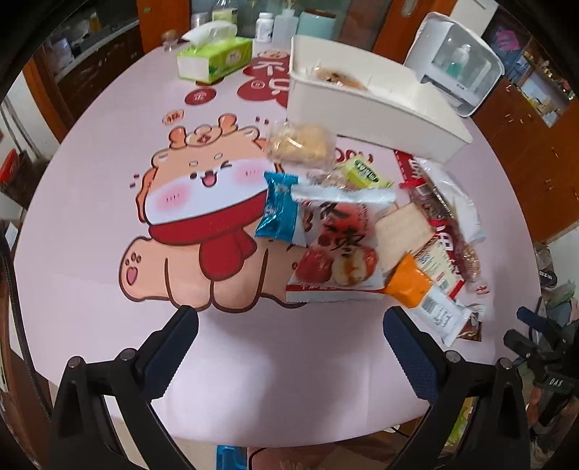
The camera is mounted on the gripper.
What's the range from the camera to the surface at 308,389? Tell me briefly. About 17cm.
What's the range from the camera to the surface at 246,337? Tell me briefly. About 19cm.
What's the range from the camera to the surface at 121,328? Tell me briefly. About 16cm.
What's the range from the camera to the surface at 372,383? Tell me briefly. About 18cm.
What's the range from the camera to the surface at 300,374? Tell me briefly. About 18cm.
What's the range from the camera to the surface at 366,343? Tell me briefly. About 20cm.
